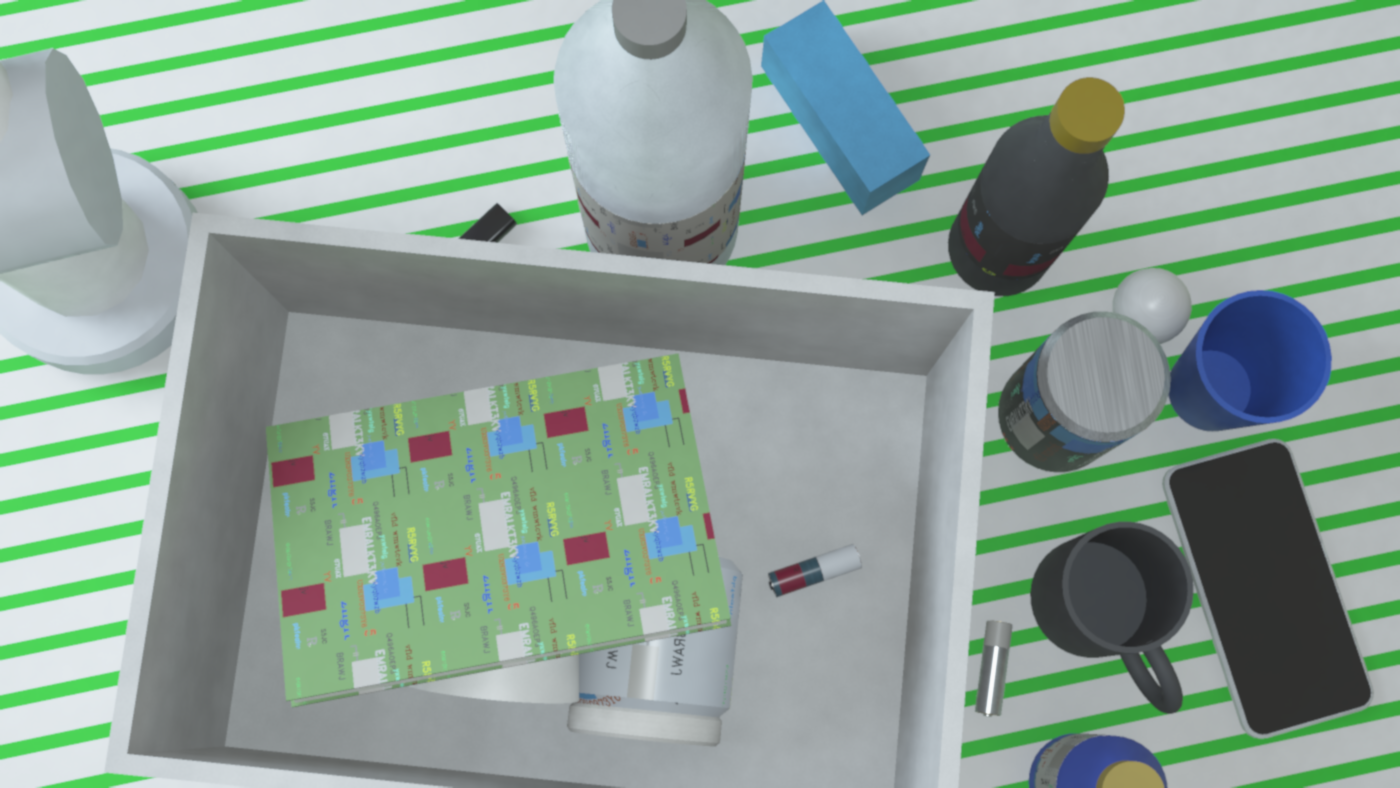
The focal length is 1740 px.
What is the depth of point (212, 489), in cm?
87.2
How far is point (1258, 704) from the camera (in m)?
0.946
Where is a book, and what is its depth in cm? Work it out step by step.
Pixel: (490, 530)
Endpoints: (276, 567), (704, 488)
Size in pixels = sqrt((704 - 276)**2 + (567 - 488)**2) = 435 px
Real size ~ 20.5 cm
Depth = focal length * real size / size in pixels = 1740 * 20.5 / 435 = 82.0 cm
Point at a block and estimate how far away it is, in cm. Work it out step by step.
Pixel: (843, 107)
Endpoints: (786, 22), (900, 191)
Size in pixels = sqrt((900 - 786)**2 + (191 - 22)**2) = 204 px
Real size ~ 11.4 cm
Depth = focal length * real size / size in pixels = 1740 * 11.4 / 204 = 97.2 cm
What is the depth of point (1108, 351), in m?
0.864
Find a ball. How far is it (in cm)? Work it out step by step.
Pixel: (1155, 302)
Endpoints: (1124, 279), (1187, 322)
Size in pixels = sqrt((1187 - 1124)**2 + (322 - 279)**2) = 76 px
Real size ~ 4.1 cm
Depth = focal length * real size / size in pixels = 1740 * 4.1 / 76 = 93.9 cm
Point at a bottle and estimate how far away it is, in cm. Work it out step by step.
Pixel: (656, 127)
Endpoints: (560, 118), (746, 136)
Size in pixels = sqrt((746 - 560)**2 + (136 - 118)**2) = 187 px
Real size ~ 8.3 cm
Depth = focal length * real size / size in pixels = 1740 * 8.3 / 187 = 77.2 cm
